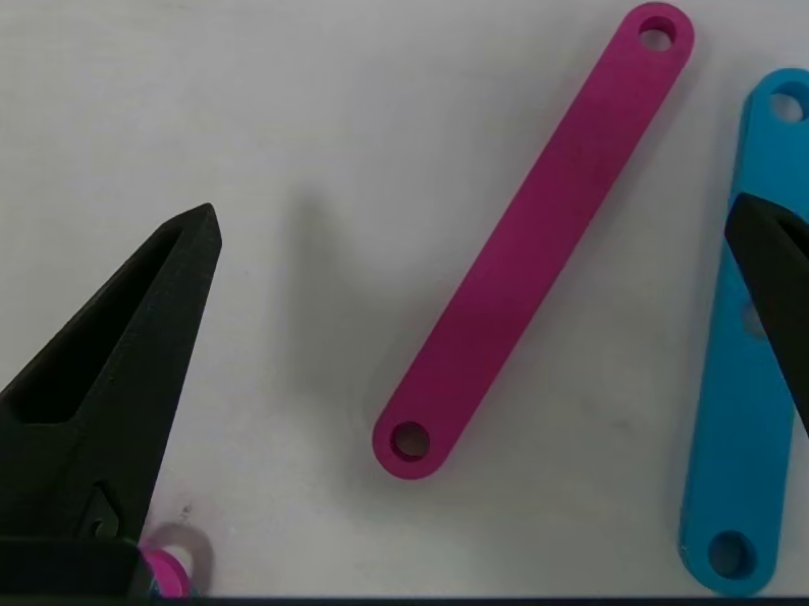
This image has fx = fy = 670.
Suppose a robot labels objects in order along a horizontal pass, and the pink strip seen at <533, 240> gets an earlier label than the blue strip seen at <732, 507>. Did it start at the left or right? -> Left.
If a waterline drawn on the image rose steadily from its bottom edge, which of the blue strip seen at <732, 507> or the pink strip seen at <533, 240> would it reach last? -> The pink strip.
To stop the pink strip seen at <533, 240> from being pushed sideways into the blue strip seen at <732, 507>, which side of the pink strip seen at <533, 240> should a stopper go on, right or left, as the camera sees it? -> Right.
